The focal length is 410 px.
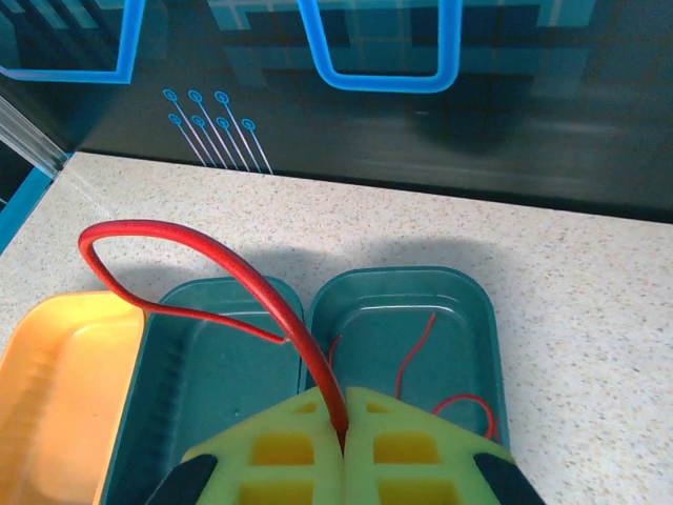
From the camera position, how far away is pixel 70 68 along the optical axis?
0.503m

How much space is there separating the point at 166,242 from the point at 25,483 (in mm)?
297

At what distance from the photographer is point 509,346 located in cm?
39.4

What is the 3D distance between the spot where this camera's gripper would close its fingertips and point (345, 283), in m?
0.304

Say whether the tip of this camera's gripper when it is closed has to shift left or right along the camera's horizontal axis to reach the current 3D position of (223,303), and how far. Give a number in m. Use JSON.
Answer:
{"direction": "left", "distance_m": 0.127}

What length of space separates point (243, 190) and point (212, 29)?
8.36 inches

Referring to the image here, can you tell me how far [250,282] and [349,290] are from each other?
33.8 cm

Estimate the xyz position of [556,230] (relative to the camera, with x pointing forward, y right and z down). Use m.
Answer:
(0.439, 0.235, -0.028)

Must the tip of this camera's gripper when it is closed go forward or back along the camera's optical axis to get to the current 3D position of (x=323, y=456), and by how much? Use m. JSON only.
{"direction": "back", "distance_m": 0.030}

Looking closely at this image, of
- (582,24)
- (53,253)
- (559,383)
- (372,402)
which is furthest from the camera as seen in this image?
(53,253)

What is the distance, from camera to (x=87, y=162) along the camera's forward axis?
2.164 ft

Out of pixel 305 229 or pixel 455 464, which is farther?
pixel 305 229

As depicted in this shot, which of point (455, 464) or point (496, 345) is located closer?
point (455, 464)

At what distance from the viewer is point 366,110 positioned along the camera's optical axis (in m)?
0.421

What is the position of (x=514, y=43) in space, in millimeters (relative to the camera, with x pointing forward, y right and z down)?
(316, 137, -165)

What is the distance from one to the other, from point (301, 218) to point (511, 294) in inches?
10.19

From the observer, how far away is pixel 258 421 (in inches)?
2.91

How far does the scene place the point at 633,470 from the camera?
1.080 ft

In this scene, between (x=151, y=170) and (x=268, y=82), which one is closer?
(x=268, y=82)

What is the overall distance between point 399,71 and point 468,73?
6.1 cm

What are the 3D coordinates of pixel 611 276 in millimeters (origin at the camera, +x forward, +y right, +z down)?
(405, 271, 19)

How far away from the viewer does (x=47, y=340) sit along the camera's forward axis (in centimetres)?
47.0

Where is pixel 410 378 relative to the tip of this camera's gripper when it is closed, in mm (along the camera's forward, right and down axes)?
(302, 68, 82)

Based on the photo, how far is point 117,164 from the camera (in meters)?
0.643

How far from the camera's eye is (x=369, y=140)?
1.500 ft

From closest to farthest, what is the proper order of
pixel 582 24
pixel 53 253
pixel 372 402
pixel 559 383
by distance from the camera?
pixel 372 402 → pixel 582 24 → pixel 559 383 → pixel 53 253

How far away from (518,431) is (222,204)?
0.434m
